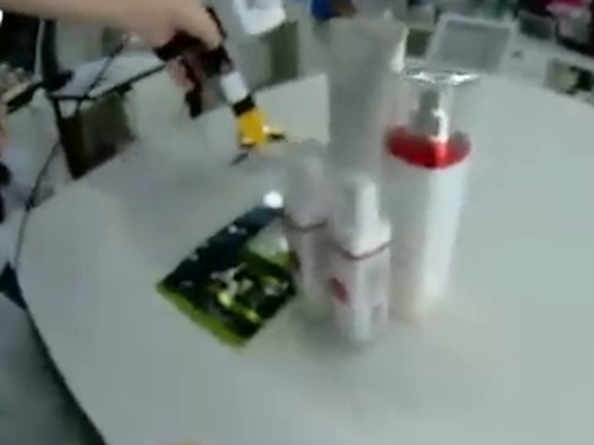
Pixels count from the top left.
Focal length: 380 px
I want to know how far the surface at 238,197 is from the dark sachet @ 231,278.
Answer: The actual distance between the surface at 238,197 and the dark sachet @ 231,278 is close to 13.9 centimetres.
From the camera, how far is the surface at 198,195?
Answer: From the lens, the surface at 198,195 is about 44.0 centimetres away.
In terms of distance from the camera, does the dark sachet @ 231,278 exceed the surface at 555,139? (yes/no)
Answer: no
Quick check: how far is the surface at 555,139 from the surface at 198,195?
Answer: distance from the surface at 555,139 to the surface at 198,195 is roughly 56.1 centimetres
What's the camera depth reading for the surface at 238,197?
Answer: The camera's distance to the surface at 238,197 comes out to 42.4 centimetres.
